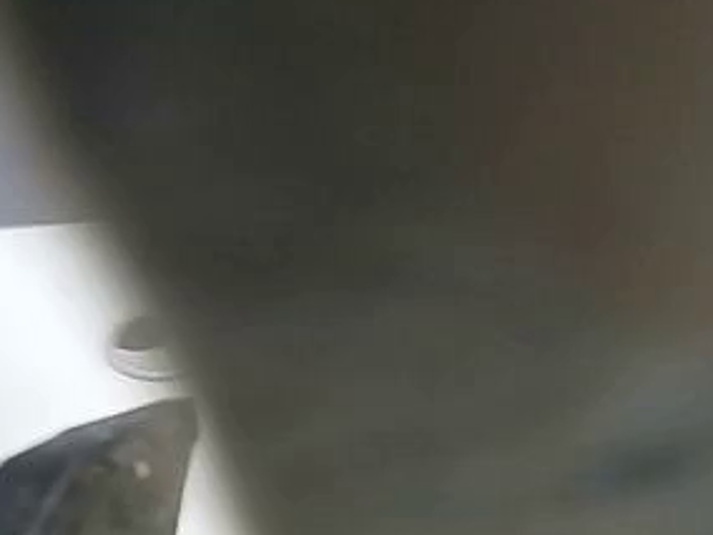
(1) Along the optical axis, what's the offset from point (161, 302) to point (176, 468)? Answer in a sentence.
Solution: Depth difference is 3.8 cm.
(2) Tell me how far into the scene point (41, 483) sits, measured from the camera. Tell me briefly.
Solution: Around 6.5 cm.
(3) distance from camera to point (392, 26)? Tell me briefly.
Solution: Somewhere near 4.6 cm.
(4) Depth reading at point (154, 99)? Tell me briefly.
Solution: Looks like 4.6 cm.
(5) For this image, determine the depth of point (154, 465). Tell me briefly.
Solution: Maybe 8.1 cm.
(6) I'm wondering how far point (161, 302) is from point (41, 483). Tell me briefly.
Solution: Around 2.7 cm.
(7) the depth at point (566, 204)? Tell me briefly.
Solution: Approximately 4.8 cm.
(8) How far apart are point (154, 99) and point (566, 204) in real space, point to point? Answer in a sentence.
Solution: That's roughly 2.6 cm.
